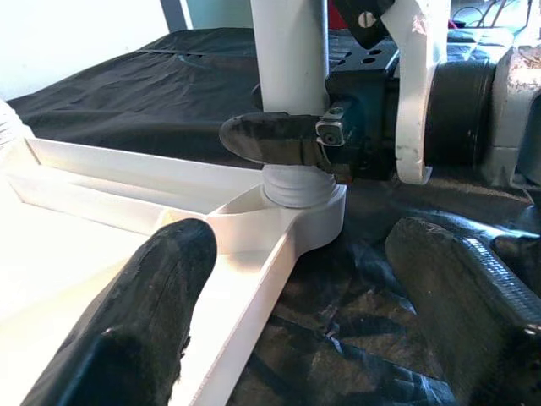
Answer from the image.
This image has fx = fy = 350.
> Camera distance of the spot at (270, 98)?
17.0 centimeters.
> So is the spot at (314, 188) further from the camera than 30 centimeters, would you say?
No.
> Give me the depth of the spot at (470, 195).
23.4 centimeters.
> At what distance from the camera does the spot at (195, 251) appear?
8.7 centimeters.
